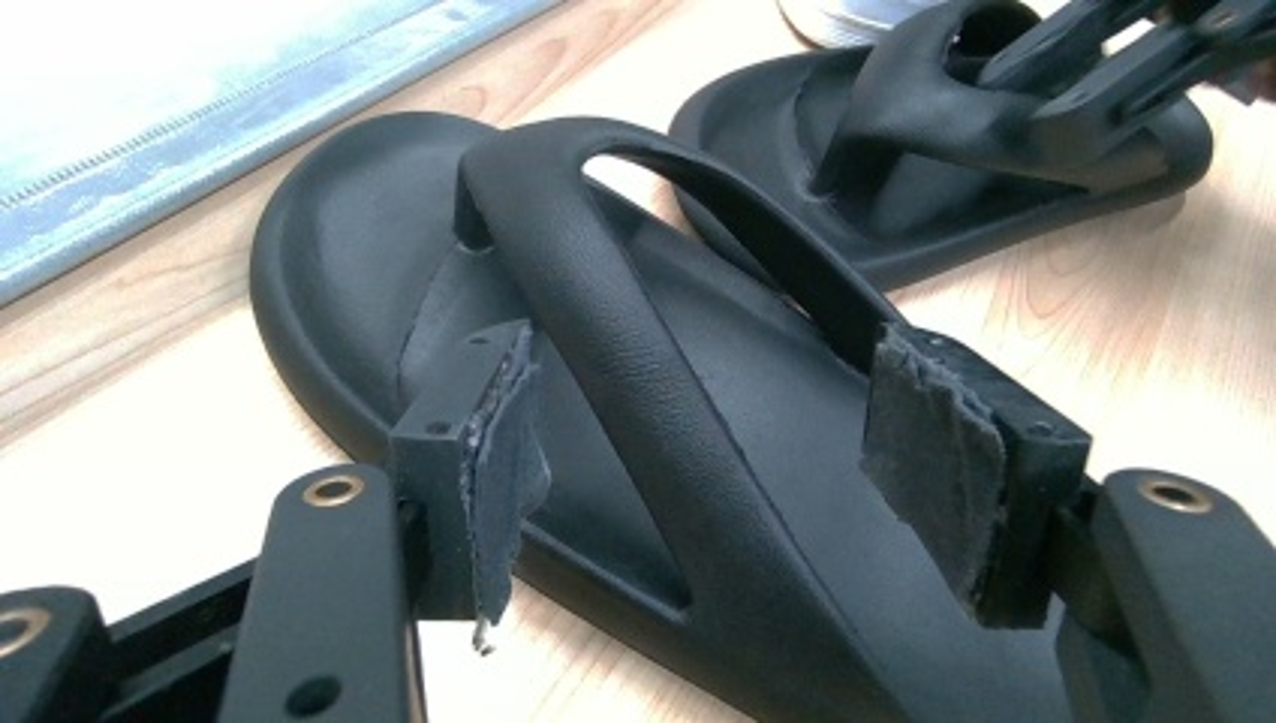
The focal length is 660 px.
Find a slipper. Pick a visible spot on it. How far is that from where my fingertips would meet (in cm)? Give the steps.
Where the fingertips would meet: at (696, 373), depth ≈ 11.2 cm
Slipper: at (714, 537), depth ≈ 13.6 cm
Ahead = object depth - fingertip depth = 13.6 - 11.2 = 2.4 cm
Right of the fingertips ≈ 0.6 cm
Down from the fingertips ≈ 3.5 cm
Straight-line distance = √(ahead² + right² + down²) = √(2.4² + 0.6² + 3.5²) = 4.3 cm
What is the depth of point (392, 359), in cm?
17.1
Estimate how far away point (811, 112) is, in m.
0.259
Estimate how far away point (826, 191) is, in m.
0.241
